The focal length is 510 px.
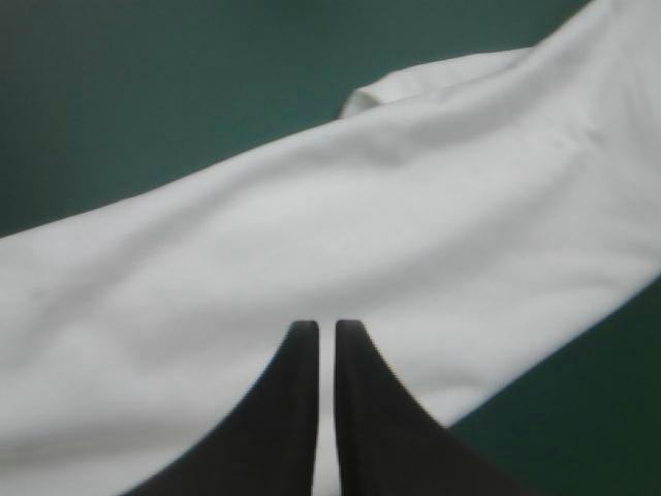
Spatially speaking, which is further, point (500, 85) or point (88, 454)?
point (500, 85)

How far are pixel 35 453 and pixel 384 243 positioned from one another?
0.180 meters

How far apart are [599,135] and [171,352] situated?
0.281 m

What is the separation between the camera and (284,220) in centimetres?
25.2

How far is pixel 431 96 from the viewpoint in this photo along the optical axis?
0.292m

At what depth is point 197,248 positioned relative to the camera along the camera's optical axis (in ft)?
0.779

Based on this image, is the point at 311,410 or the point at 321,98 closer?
the point at 311,410

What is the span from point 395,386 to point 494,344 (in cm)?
20.4

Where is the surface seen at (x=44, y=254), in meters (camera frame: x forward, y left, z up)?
(0.224, 0.122, -0.014)

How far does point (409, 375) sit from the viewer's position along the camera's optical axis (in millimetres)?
255

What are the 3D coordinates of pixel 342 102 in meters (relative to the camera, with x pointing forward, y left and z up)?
(0.283, -0.009, 0.066)

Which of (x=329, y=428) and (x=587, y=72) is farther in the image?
(x=587, y=72)

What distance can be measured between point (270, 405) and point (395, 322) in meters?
0.185

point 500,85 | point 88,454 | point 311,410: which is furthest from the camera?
point 500,85

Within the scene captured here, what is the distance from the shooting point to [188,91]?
0.260m

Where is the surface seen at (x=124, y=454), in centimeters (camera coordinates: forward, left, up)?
(22.0, 8.6, -9.9)

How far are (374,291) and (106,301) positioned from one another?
0.125 metres

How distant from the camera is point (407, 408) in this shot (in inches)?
3.14

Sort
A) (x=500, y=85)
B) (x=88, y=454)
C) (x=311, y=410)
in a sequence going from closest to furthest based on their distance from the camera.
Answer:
(x=311, y=410) → (x=88, y=454) → (x=500, y=85)

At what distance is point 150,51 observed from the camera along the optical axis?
0.259 m

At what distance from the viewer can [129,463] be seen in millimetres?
221

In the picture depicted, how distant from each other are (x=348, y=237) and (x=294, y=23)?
0.126 m

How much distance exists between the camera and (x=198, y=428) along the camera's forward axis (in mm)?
227
